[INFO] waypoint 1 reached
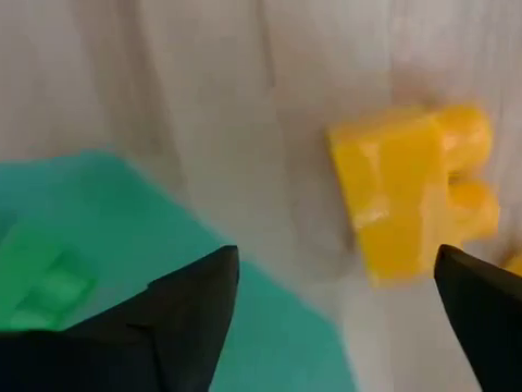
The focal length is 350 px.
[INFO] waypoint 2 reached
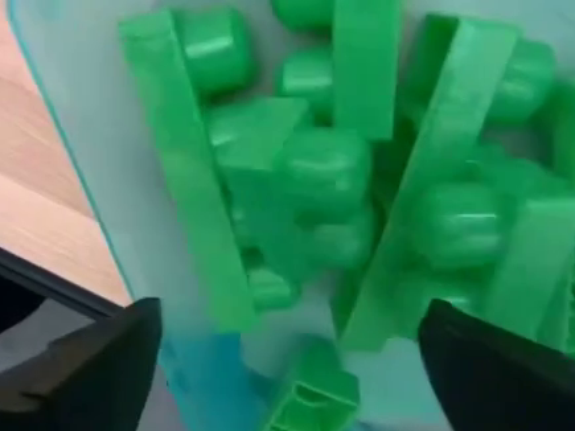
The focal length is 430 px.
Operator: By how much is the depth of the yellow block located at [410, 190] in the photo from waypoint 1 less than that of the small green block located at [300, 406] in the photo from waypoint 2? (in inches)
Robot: 1.7 in
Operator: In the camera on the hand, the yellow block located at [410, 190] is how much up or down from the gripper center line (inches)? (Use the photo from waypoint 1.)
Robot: up by 0.3 in
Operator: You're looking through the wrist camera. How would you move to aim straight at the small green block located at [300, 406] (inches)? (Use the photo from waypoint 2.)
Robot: right by 0.4 in and down by 3.1 in
